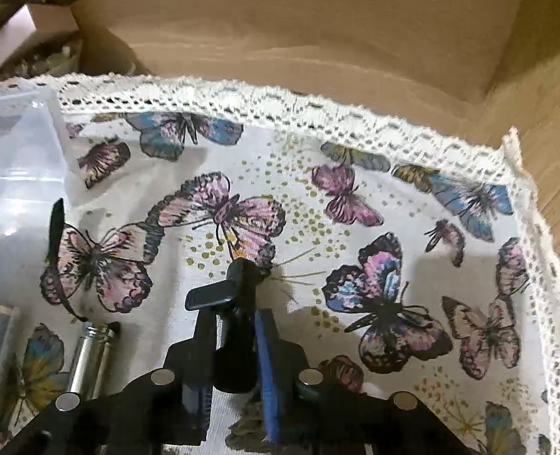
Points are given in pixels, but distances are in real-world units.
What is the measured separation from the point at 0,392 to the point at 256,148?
0.212m

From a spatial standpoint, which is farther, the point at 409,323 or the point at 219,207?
the point at 219,207

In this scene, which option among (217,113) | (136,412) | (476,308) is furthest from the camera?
(217,113)

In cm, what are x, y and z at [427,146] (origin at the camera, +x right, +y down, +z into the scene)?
(12.3, -6.6, 22.7)

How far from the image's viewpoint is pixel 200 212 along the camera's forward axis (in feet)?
0.552

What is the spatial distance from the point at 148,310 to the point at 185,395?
0.072m

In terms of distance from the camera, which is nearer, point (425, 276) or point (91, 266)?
point (91, 266)

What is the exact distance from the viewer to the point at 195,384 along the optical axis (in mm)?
71

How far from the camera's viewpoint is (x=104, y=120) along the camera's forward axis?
19.2 cm

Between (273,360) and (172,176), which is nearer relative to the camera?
(273,360)

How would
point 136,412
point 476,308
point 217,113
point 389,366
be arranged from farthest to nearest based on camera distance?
point 217,113
point 476,308
point 389,366
point 136,412

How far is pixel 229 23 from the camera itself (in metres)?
0.235

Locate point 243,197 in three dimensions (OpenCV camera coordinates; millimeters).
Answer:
(-21, -17, 180)

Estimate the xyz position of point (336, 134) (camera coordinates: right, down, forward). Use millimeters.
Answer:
(44, -70, 225)

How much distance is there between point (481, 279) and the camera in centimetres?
17.5

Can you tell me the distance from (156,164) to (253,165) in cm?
6.4

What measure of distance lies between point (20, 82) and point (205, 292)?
0.240 meters

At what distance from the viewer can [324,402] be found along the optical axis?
2.68 inches

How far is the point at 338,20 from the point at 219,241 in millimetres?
222

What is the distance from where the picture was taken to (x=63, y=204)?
13.7 cm

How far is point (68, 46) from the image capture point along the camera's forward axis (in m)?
0.198

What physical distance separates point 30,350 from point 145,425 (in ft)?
0.330

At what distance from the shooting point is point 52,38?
7.39 inches
